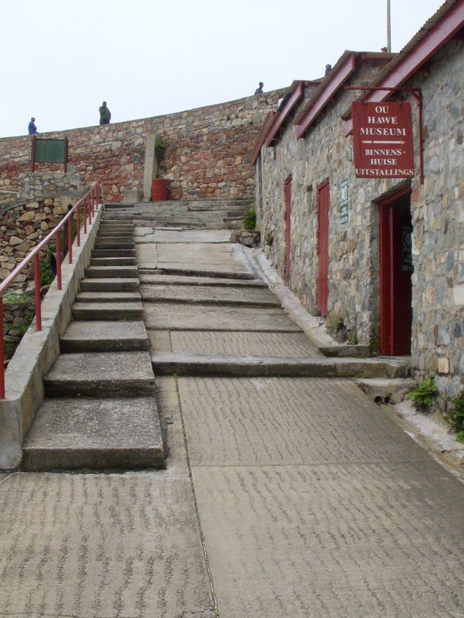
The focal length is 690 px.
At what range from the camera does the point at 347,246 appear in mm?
7640

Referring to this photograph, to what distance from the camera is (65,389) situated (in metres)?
5.21

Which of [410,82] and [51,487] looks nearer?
[51,487]

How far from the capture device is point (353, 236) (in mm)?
7444

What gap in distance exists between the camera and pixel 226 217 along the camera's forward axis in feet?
48.7

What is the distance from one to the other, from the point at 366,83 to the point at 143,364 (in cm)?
357

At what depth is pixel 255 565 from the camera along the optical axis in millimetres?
3096

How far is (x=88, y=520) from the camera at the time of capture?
3474mm

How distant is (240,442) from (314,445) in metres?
0.50

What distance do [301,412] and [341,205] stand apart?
3.26 m

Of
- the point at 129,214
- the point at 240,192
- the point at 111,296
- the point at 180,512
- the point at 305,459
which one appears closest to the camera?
the point at 180,512

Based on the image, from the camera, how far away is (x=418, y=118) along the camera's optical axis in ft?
18.8

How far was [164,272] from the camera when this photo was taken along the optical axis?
1032cm

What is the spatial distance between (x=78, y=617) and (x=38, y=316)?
10.6ft

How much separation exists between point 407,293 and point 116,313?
3.10 m

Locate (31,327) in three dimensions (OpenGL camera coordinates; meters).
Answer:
(-1.69, -0.15, -5.79)

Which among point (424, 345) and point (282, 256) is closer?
point (424, 345)

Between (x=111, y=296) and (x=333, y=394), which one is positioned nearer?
(x=333, y=394)

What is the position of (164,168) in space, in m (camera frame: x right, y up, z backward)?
(-2.09, 4.32, -21.36)

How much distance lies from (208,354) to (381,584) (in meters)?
3.81

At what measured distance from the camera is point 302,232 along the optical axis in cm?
971

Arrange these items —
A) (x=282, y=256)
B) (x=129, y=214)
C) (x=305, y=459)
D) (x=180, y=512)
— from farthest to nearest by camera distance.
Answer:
(x=129, y=214) > (x=282, y=256) > (x=305, y=459) > (x=180, y=512)

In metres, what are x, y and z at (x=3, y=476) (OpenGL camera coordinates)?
(-1.32, -0.97, -3.96)
